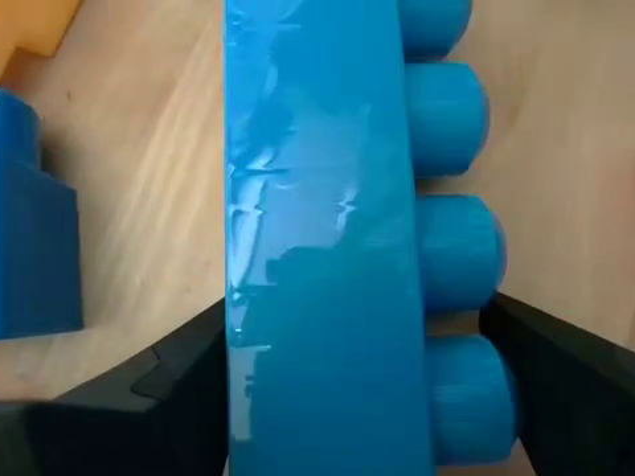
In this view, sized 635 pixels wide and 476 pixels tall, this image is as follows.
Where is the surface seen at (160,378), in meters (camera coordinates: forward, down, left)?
(0.063, 0.021, 0.023)

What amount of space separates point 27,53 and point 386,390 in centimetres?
12.6

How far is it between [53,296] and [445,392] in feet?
0.272

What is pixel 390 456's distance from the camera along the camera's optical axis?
0.072 metres

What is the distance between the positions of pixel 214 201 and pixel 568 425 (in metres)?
0.090

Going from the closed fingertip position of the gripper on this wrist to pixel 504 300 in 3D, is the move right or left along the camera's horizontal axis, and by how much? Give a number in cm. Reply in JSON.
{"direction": "right", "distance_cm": 3.1}

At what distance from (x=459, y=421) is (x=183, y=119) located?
9.7 cm

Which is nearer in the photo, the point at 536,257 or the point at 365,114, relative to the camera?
the point at 365,114

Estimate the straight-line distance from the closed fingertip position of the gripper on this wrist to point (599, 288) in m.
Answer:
0.062

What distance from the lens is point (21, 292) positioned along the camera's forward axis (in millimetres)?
82

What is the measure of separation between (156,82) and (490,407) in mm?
111

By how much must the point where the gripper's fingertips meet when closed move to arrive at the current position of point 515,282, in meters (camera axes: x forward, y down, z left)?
(0.000, -0.009, -0.039)

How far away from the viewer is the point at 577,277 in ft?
0.360

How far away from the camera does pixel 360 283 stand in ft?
0.251

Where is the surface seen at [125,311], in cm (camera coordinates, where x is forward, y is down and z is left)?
(10.7, 1.8, 4.8)

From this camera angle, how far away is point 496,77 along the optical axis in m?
0.117

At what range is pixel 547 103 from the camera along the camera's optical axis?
11.6cm

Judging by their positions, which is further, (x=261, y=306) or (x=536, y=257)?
(x=536, y=257)

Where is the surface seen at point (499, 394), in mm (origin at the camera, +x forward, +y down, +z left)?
(78, 29, -34)

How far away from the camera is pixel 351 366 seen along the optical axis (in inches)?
2.92

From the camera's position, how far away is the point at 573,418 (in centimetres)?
6.9

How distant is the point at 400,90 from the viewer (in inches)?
3.28

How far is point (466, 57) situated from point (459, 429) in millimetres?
95

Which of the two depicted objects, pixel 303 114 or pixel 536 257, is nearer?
pixel 303 114
